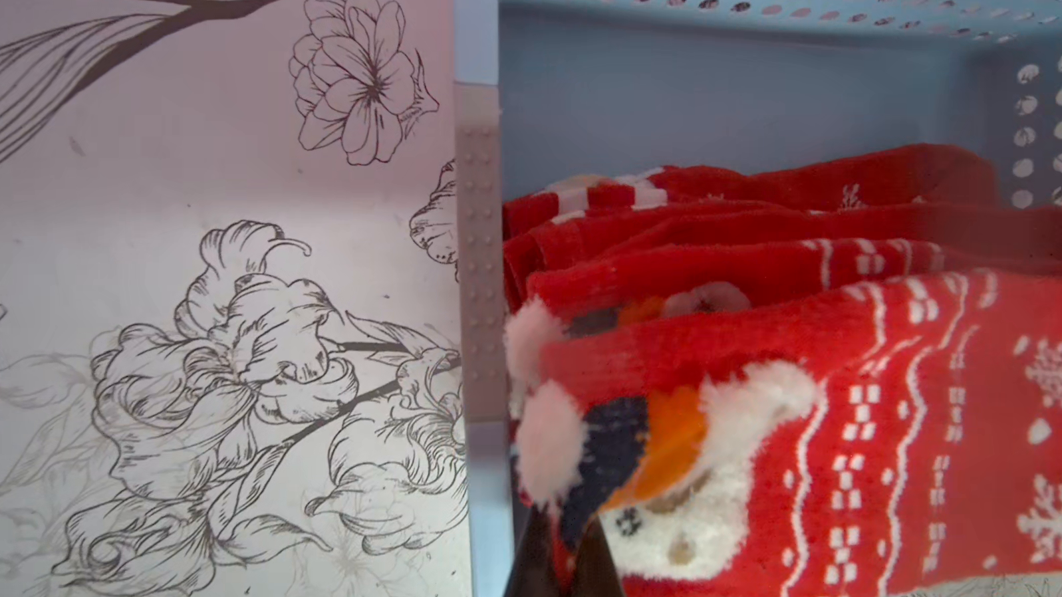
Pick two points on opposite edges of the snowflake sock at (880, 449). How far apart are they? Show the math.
True size ≈ 7.6 cm
Edge pixels: (860, 282), (898, 592)
Size in the image = √((898 − 860)² + (592 − 282)²) = 312 px
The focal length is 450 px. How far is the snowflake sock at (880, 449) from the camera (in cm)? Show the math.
Distance = focal length × true size ÷ size in the image = 450 × 7.6 ÷ 312 = 11.0 cm
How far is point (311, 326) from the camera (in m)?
0.18
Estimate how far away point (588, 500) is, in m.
0.08
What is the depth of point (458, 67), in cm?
10.9
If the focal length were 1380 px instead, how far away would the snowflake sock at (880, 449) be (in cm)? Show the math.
Distance = focal length × true size ÷ size in the image = 1380 × 7.6 ÷ 312 = 33.6 cm
